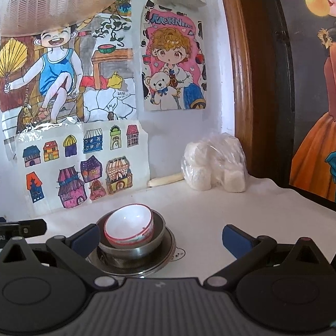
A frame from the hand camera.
direct distance the metal bowl at (133, 251)–the metal plate at (133, 266):
3.0 cm
measured depth of the metal bowl at (133, 251):
26.1 cm
the metal plate at (133, 266)-pixel (154, 71) closer to camera:
The metal plate at (133, 266)
depth of pixel (163, 53):
52.2 cm
deeper of pixel (280, 72) and pixel (163, 25):
Pixel (280, 72)
depth of pixel (279, 254):
7.2 cm
pixel (73, 28) depth estimate:
35.4 cm
pixel (177, 62) distance from lens:
55.8 cm
